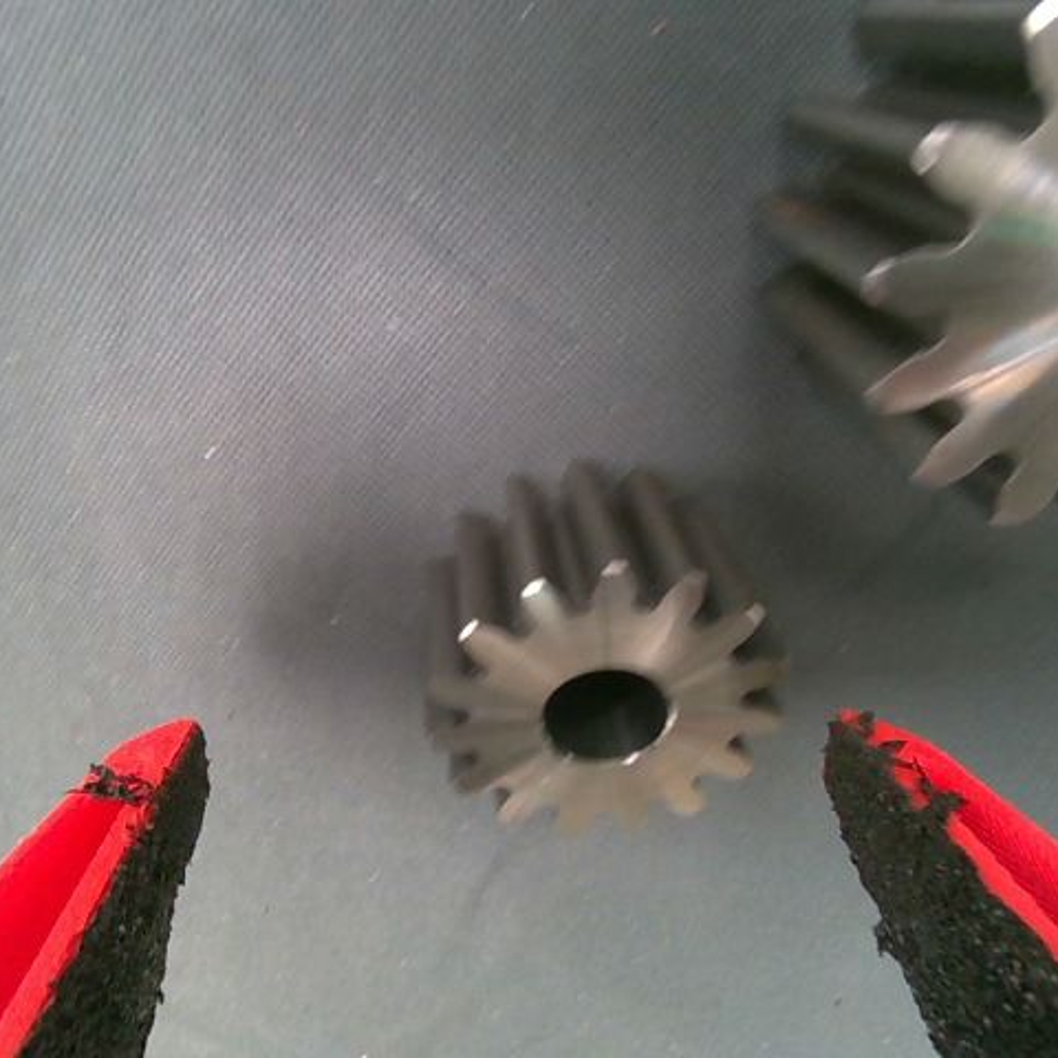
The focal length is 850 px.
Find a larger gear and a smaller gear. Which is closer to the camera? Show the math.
Larger gear: at (966, 265), depth ≈ 6.9 cm
Smaller gear: at (609, 646), depth ≈ 9.5 cm
Comparison: 6.9 < 9.5
Answer: larger gear
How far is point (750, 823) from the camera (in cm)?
14.8
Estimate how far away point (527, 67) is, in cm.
8.8
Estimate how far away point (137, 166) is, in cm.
9.1
